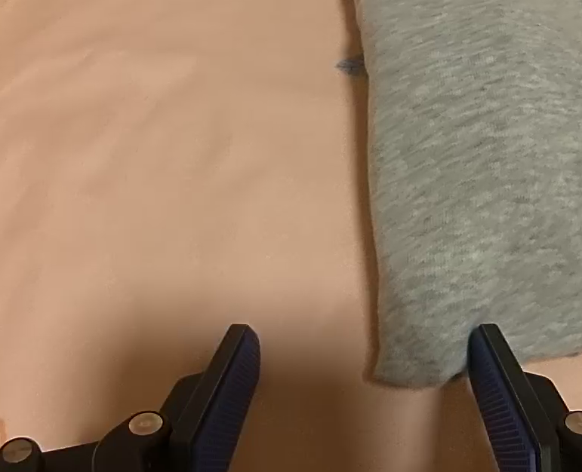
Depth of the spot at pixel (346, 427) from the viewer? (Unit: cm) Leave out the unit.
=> 11.7
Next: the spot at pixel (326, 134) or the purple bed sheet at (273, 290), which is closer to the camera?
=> No purple bed sheet in this image
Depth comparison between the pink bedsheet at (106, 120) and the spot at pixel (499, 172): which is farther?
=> pink bedsheet at (106, 120)
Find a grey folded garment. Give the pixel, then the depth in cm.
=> (535, 120), 11.4 cm
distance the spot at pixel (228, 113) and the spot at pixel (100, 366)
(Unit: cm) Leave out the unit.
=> 10.1
